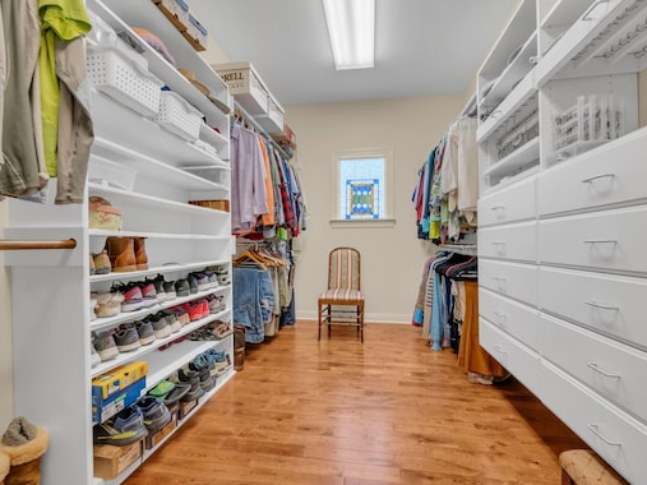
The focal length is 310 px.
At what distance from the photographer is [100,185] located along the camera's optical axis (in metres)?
1.13

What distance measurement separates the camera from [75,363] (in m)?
1.04

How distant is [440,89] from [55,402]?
3.94 metres

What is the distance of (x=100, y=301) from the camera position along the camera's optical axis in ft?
3.83

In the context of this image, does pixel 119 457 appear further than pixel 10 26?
Yes

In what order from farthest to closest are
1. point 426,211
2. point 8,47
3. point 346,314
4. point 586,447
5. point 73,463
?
1. point 346,314
2. point 426,211
3. point 586,447
4. point 73,463
5. point 8,47

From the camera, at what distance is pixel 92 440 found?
1103mm

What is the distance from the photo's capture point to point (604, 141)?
1.23 m

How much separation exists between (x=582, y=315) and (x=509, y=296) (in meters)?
0.53

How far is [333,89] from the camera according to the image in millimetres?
3404

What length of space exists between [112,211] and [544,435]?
2.11 meters

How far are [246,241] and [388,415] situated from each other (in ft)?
6.25

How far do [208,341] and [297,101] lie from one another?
2.93 m

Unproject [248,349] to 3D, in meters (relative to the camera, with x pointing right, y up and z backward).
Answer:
(-0.65, -0.91, -2.67)

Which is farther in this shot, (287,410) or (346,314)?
(346,314)

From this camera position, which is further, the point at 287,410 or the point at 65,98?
the point at 287,410

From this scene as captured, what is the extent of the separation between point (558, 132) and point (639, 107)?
306 mm

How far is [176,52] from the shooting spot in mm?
1772

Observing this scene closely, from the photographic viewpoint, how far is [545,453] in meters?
1.32

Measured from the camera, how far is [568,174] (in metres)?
1.08

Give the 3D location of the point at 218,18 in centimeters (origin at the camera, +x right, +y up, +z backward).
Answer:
(-80, 171, -235)

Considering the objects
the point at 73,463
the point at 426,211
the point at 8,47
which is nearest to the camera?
the point at 8,47

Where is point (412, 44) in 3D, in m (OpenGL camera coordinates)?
(0.76, 1.69, -2.63)
